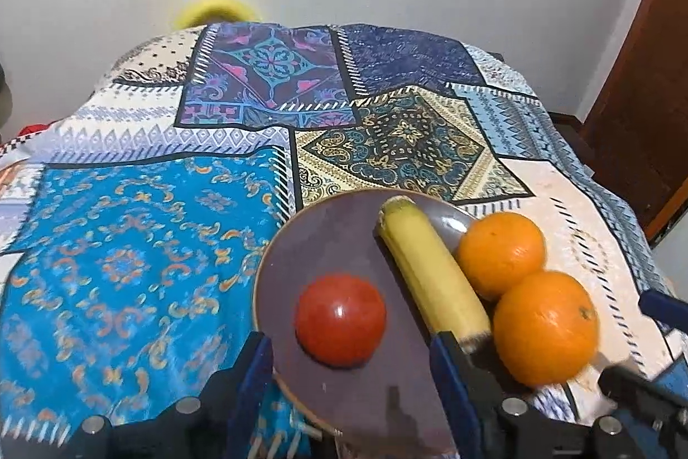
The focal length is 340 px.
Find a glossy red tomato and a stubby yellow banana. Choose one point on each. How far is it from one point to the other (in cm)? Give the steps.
Glossy red tomato: pixel (341, 319), depth: about 16.6 cm
Stubby yellow banana: pixel (433, 272), depth: about 20.2 cm
Gap in the image plane: about 5.8 cm
Depth gap = 20.2 - 16.6 = 3.6 cm
Total distance = sqrt(gap in the image plane^2 + depth gap^2) = sqrt(5.8^2 + 3.6^2) = 6.8 cm
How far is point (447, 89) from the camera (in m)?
0.411
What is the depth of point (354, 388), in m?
0.181
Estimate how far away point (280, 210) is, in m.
0.253
